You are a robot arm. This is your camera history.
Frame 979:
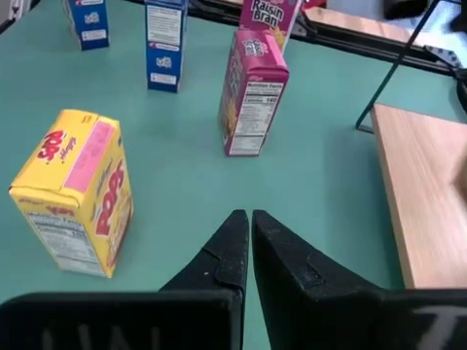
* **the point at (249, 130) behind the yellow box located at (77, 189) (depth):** 0.17 m
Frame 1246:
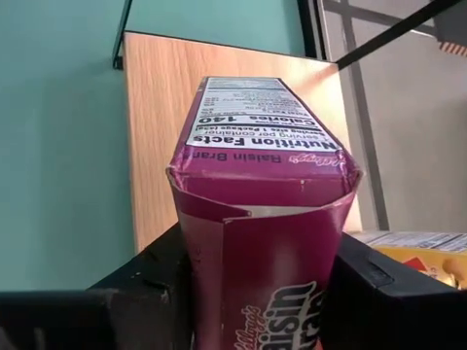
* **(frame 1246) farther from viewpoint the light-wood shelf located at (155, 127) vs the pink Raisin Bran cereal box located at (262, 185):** the light-wood shelf
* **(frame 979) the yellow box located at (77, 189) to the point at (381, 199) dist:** 0.33 m
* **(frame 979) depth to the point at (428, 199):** 0.33 m
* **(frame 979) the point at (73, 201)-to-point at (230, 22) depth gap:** 0.40 m
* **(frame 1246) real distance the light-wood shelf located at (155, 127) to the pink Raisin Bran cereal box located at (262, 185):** 0.17 m
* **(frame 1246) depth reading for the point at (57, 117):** 0.22 m
